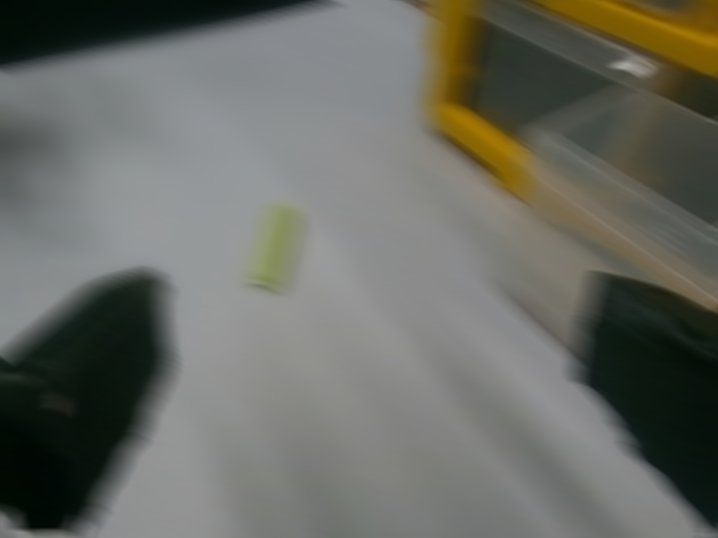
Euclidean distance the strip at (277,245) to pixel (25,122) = 9.5 in
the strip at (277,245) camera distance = 10.6 in
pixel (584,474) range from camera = 8.2 in
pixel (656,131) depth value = 8.8 in
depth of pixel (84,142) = 13.2 in
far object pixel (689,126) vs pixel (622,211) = pixel (689,126)
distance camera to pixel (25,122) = 13.6 in
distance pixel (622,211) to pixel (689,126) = 3.1 in
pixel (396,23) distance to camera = 19.8 in
